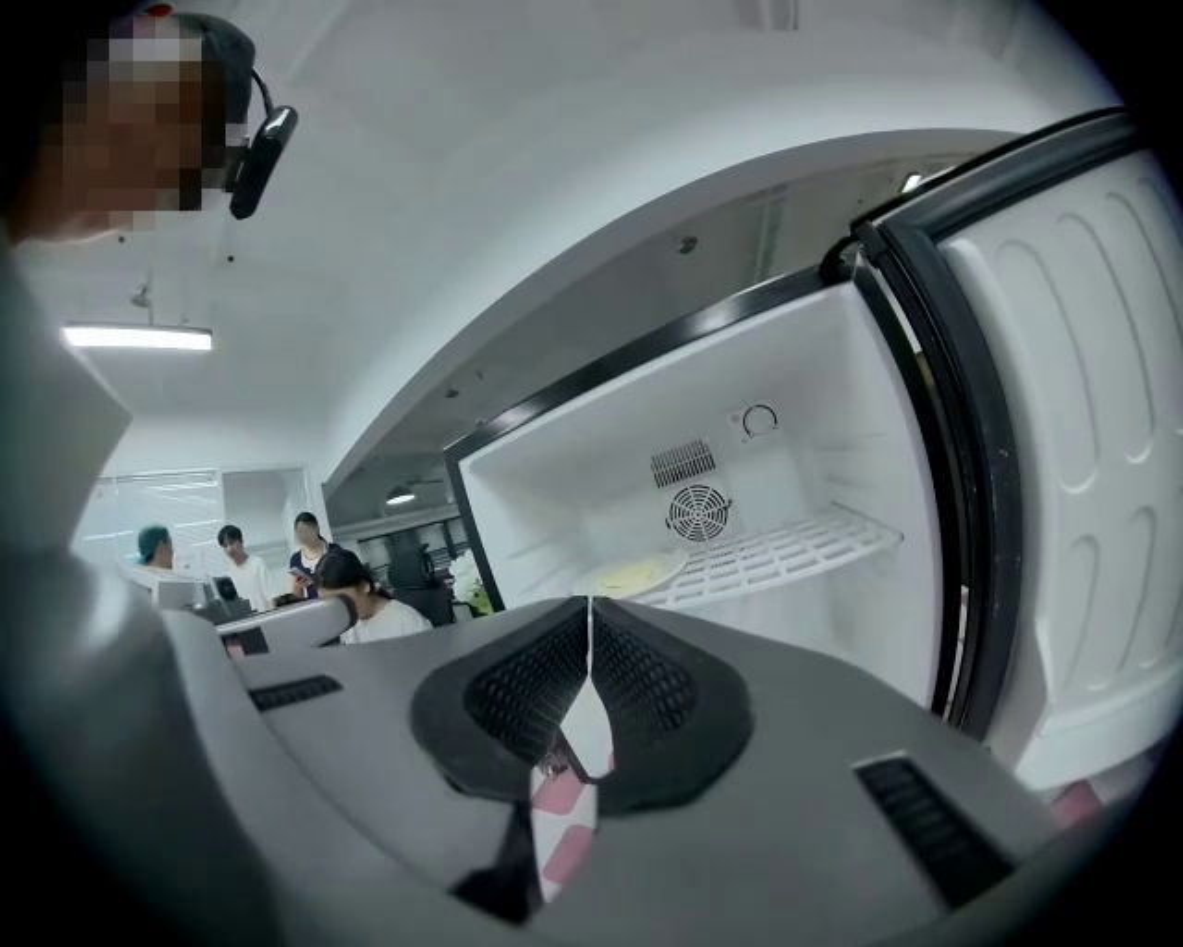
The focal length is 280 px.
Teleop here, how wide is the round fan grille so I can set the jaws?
0.083 m
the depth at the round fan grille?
0.369 m
